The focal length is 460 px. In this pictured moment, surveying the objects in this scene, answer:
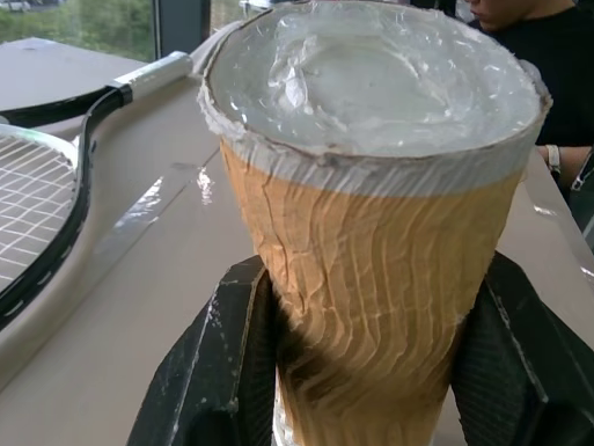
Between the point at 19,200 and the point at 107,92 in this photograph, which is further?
the point at 107,92

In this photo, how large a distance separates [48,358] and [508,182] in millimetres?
256

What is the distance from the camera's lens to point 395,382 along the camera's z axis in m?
0.073

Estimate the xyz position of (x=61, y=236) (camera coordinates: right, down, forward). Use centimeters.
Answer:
(-14.9, 0.9, 29.5)

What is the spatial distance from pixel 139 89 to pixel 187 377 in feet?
1.670

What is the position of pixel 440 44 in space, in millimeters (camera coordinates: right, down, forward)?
(24, -30, 77)

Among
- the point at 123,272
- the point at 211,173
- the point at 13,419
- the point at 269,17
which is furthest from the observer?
the point at 211,173

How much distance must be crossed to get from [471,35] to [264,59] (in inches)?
1.43

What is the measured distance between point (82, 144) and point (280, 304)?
37.6 centimetres

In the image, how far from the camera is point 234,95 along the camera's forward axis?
0.065m

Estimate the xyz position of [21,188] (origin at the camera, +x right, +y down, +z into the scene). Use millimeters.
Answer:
(-208, -26, 352)

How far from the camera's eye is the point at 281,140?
0.058 m

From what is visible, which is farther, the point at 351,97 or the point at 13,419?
the point at 13,419

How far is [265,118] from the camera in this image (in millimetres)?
61

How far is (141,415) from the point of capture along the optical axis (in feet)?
0.199

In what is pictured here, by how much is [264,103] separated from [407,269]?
30 millimetres

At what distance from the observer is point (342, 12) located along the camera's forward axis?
0.274 ft

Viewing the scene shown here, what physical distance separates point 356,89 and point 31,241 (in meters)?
0.297

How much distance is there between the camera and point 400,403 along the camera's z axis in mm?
77

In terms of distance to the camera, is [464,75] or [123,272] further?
[123,272]

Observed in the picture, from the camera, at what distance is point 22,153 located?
0.392 m

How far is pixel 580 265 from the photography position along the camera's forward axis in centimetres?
38.3

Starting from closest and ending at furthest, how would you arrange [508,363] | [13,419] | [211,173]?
1. [508,363]
2. [13,419]
3. [211,173]
